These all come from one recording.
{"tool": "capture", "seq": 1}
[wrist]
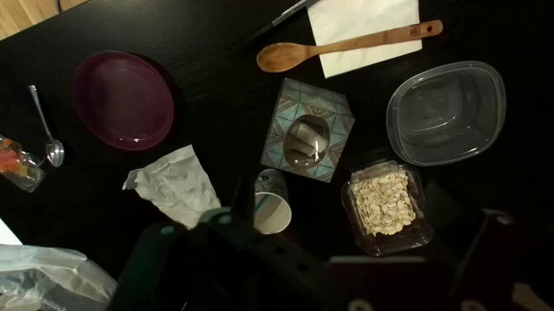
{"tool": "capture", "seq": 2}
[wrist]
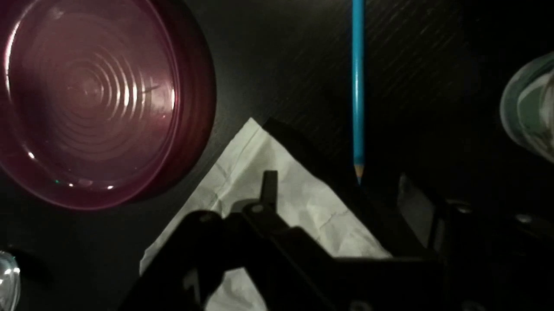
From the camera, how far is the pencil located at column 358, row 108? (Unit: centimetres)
20.9 cm.
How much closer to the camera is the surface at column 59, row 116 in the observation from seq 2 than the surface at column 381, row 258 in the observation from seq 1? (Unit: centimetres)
40.2 cm.
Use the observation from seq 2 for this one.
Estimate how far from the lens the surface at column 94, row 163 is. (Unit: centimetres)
26.1 cm.
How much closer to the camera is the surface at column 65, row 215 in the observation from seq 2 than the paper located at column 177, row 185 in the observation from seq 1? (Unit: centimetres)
37.7 cm.
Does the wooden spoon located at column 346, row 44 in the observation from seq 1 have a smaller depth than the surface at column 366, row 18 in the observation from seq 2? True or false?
False.
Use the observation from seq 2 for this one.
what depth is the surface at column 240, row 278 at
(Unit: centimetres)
25.1 cm.
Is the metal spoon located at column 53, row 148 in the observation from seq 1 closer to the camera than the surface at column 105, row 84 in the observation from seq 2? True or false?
False.
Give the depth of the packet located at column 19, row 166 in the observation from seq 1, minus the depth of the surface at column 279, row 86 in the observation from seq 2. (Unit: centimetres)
44.2 cm.
